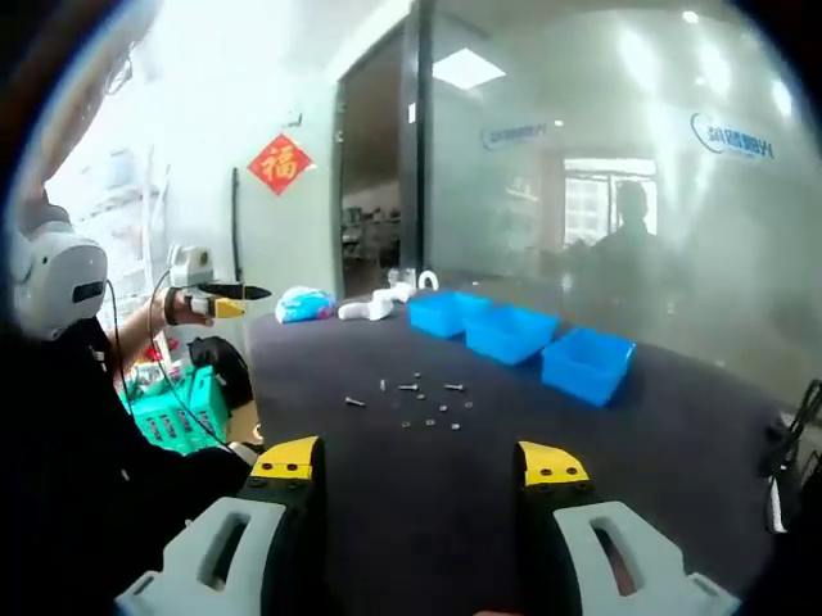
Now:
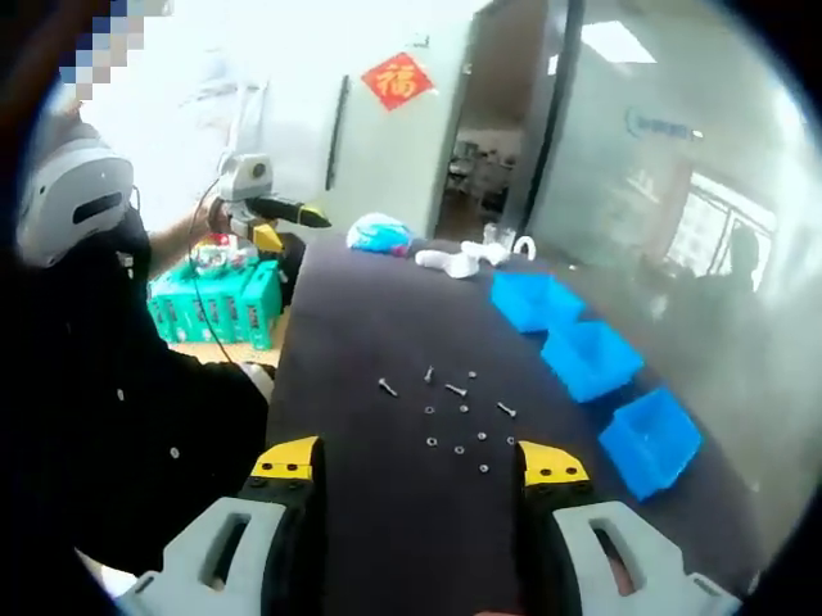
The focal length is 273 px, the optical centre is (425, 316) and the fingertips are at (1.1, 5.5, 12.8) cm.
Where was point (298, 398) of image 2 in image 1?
[286, 429]
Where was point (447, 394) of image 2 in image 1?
[403, 392]
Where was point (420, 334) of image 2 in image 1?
[365, 362]
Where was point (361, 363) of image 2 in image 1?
[327, 394]
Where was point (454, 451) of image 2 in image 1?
[426, 424]
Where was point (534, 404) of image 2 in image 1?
[476, 379]
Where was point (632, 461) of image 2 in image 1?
[576, 377]
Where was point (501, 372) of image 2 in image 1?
[440, 368]
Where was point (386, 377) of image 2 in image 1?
[350, 396]
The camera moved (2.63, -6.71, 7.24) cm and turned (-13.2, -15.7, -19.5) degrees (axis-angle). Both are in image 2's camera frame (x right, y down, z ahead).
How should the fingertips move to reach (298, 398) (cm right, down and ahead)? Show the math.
Match in image 1: (286, 429)
Lens distortion: large, but it has little effect on this depth
With the camera's turn undone = (286, 429) rotated by (13.2, 15.7, 19.5) degrees = (359, 321)
Shift in y = 321 - 398 = -77 px
Pixels from centre = 321 - 316 = 5 px
Depth = (focal length × move down - pixels from centre × move ahead) / shift = (273 × (-6.71) - 5 × 7.24) / (-77) = (-1831.83 - 36.2) / (-77) = -1868.03 / (-77) = 24.3 cm
Right of the camera ≈ -12.6 cm
Down from the camera ≈ 8.2 cm
Offset = (right, down, depth) - fingertips = (-12.6, 8.2, 24.3) - (1.1, 5.5, 12.8) = (-13.7, 2.7, 11.5) cm
Between the fingers? no
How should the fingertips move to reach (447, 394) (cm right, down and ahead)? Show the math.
Match in image 1: (403, 392)
Lens distortion: small
With the camera's turn undone = (403, 392) rotated by (13.2, 15.7, 19.5) degrees = (464, 330)
Shift in y = 330 - 394 = -64 px
Pixels from centre = 330 - 316 = 14 px
Depth = (focal length × move down - pixels from centre × move ahead) / shift = (273 × (-6.71) - 14 × 7.24) / (-64) = (-1831.83 - 101.36) / (-64) = -1933.19 / (-64) = 30.2 cm
Right of the camera ≈ 2.6 cm
Down from the camera ≈ 8.9 cm
Offset = (right, down, depth) - fingertips = (2.6, 8.9, 30.2) - (1.1, 5.5, 12.8) = (1.5, 3.4, 17.4) cm
Between the fingers? no
